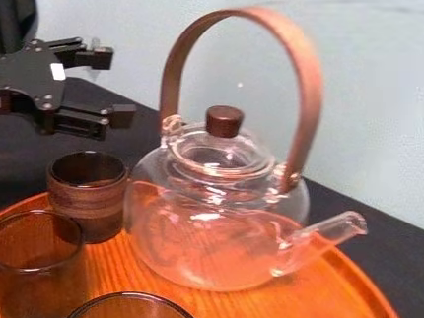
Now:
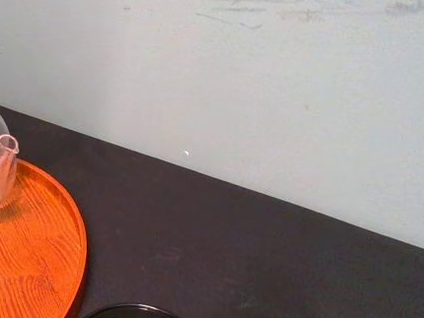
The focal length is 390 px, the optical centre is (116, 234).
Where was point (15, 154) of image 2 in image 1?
[353, 230]
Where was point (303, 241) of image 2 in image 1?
out of view
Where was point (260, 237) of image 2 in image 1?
out of view
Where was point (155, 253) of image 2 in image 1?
out of view
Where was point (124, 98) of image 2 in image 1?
[406, 161]
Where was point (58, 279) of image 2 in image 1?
out of view
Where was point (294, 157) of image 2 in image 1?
out of view
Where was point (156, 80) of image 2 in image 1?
out of view
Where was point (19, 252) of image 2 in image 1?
out of view
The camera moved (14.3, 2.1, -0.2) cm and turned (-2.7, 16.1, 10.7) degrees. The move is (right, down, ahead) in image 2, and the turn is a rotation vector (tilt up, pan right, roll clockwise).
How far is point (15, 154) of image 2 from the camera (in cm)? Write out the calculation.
Match in image 1: (353, 230)
Lens distortion: small
With the camera's turn undone = (353, 230) rotated by (2.7, -16.1, -10.7) degrees = (217, 183)
Disparity in x = 217 − 15 = 202 px
Pixels from centre = 217 − 116 = 101 px
Depth = (focal length × move right − pixels from centre × move ahead) / disparity = (390 × 14.3 − 101 × (-0.2)) / 202 = (5577 − (-20.2)) / 202 = 5597.2 / 202 = 27.7 cm
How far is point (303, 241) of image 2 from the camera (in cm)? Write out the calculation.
Match in image 1: out of view, so can't triangulate
Depth ≈ 32.9 cm
